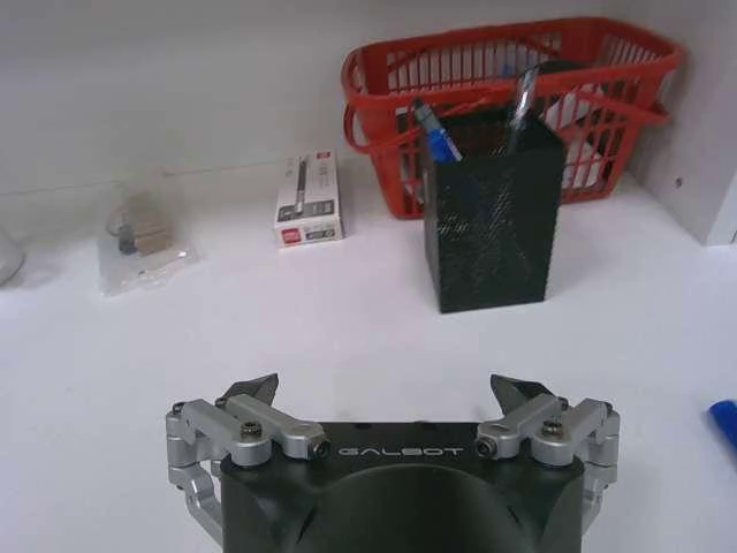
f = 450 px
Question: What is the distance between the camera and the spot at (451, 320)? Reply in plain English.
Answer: The spot at (451, 320) appears at a camera distance of 0.301 m.

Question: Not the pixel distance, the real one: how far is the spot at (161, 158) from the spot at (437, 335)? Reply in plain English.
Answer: The spot at (161, 158) and the spot at (437, 335) are 0.418 m apart.

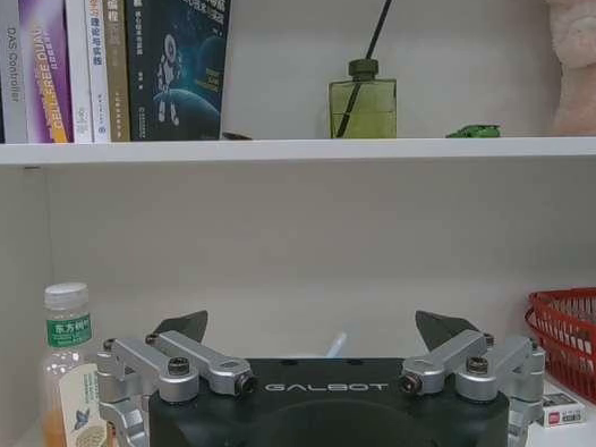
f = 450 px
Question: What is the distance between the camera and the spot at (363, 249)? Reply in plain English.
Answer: The spot at (363, 249) appears at a camera distance of 0.686 m.

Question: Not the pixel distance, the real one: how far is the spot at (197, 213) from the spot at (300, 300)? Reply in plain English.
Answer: The spot at (197, 213) and the spot at (300, 300) are 0.203 m apart.

